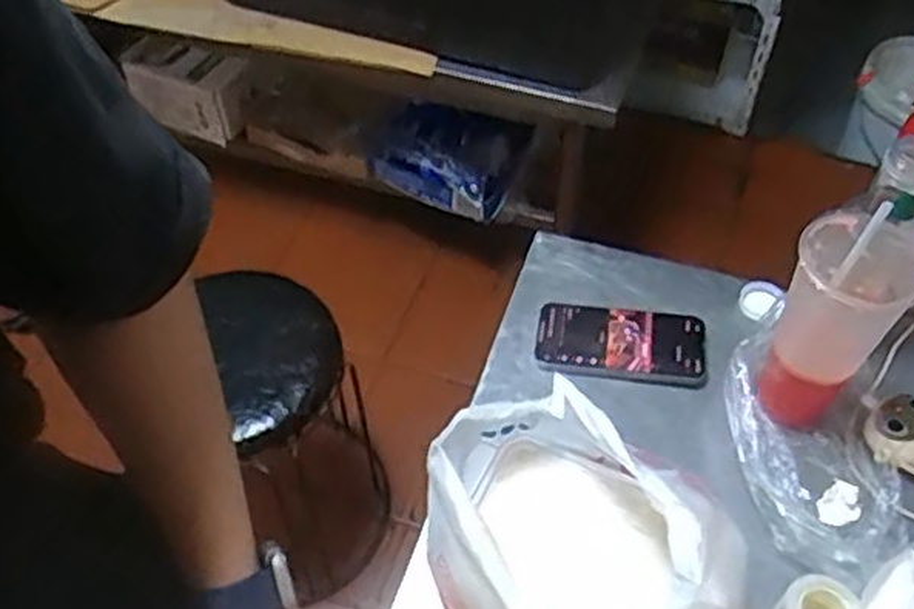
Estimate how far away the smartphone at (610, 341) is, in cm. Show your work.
Opposite edges: (536, 333), (706, 353)
Actual span parallel to the image plane ≈ 14.7 cm
Span in pixels = √((706 − 536)² + (353 − 333)²) = 171 px
Focal length ≈ 880 px
Distance from the camera = focal length × actual span ÷ span in pixels = 880 × 14.7 ÷ 171 = 75.6 cm
